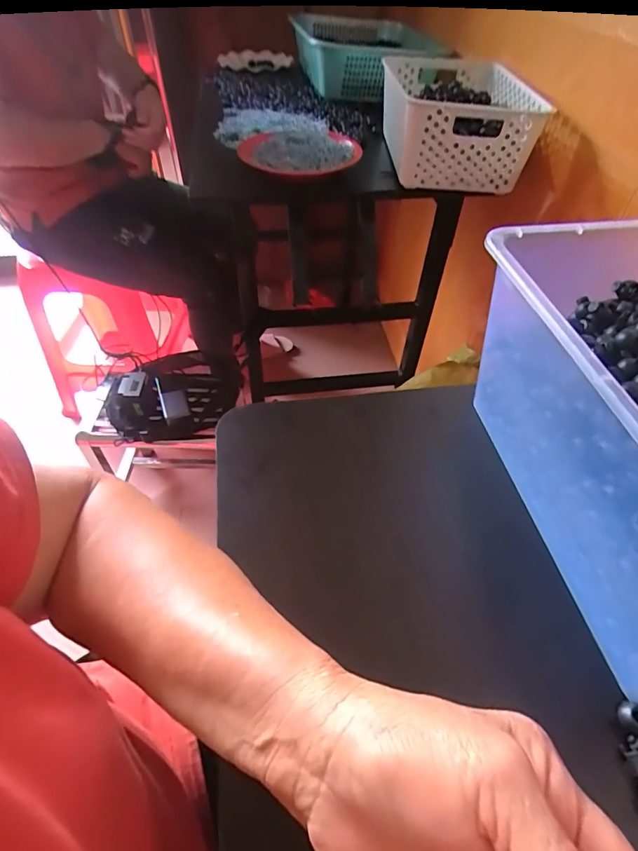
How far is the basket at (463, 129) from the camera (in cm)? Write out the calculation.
Edge pixels: (383, 112), (553, 112)
Real size ≈ 29.9 cm
Size in the image = 553 - 383 = 170 px
Focal length ≈ 450 px
Distance from the camera = focal length · real size / size in the image = 450 · 29.9 / 170 = 79.1 cm
